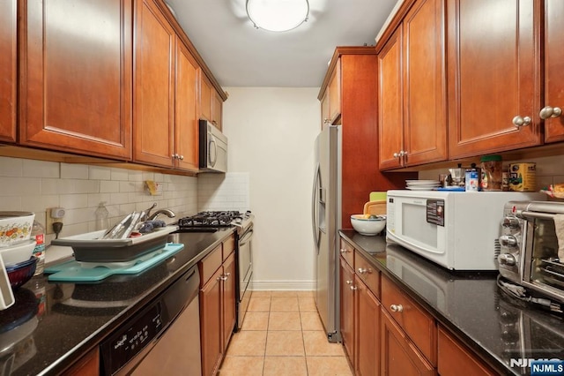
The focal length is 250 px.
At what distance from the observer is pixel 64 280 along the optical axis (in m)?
0.92

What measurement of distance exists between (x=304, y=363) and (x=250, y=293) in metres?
1.25

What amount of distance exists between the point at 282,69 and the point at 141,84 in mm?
1688

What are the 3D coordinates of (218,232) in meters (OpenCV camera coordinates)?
(-0.48, 0.34, 1.94)

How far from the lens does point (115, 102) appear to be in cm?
118

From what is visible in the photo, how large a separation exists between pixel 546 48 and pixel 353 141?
1.32 metres

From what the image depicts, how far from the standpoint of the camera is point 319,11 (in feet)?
6.03

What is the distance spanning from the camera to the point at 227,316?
6.31 ft

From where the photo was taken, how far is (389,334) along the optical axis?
112cm

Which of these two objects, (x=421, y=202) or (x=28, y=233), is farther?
(x=421, y=202)

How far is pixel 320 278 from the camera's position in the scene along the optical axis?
2365 mm

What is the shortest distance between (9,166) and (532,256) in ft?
6.29

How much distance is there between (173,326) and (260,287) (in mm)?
2263

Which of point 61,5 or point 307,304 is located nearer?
point 61,5

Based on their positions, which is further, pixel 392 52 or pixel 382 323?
pixel 392 52

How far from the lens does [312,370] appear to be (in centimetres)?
179

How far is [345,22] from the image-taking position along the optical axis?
6.49 feet

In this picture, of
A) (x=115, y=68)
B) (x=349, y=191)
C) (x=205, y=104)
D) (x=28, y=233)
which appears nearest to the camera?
(x=28, y=233)

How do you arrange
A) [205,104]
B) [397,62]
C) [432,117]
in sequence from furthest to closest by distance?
[205,104] → [397,62] → [432,117]

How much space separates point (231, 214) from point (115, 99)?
1666mm

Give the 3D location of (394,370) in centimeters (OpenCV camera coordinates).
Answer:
(47, 76, 106)

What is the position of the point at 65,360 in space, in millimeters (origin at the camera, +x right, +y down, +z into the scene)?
(-440, 351, 515)

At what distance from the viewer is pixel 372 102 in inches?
83.8
